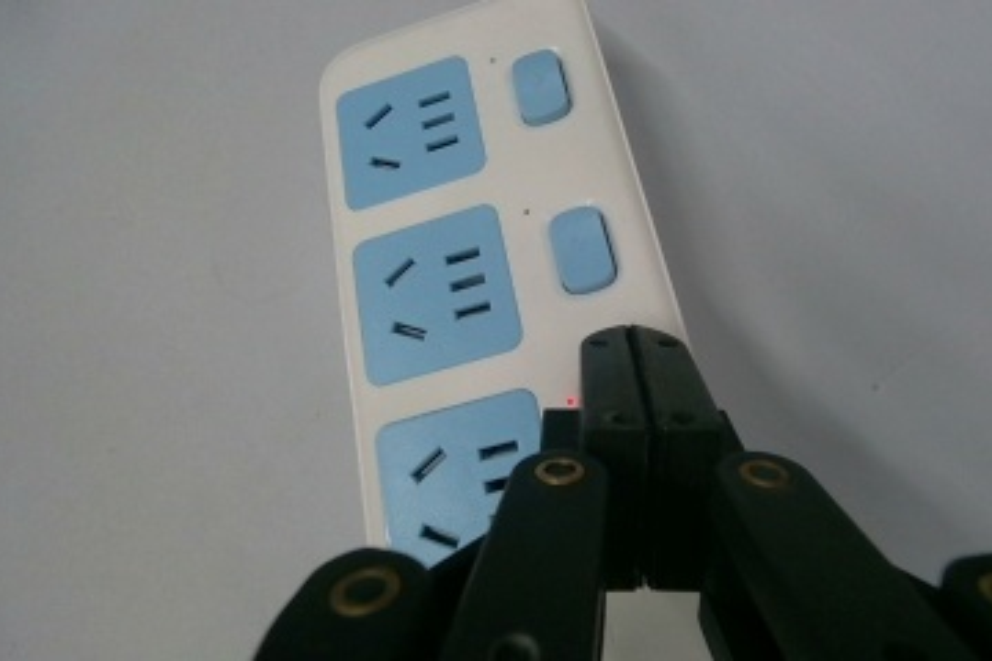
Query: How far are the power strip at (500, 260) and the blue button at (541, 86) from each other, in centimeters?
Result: Roughly 4.2 cm.
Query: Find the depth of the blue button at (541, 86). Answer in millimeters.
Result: 134 mm, roughly.
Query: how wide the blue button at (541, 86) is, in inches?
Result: Something like 0.4 in.
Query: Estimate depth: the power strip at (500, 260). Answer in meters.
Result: The depth is 0.125 m.
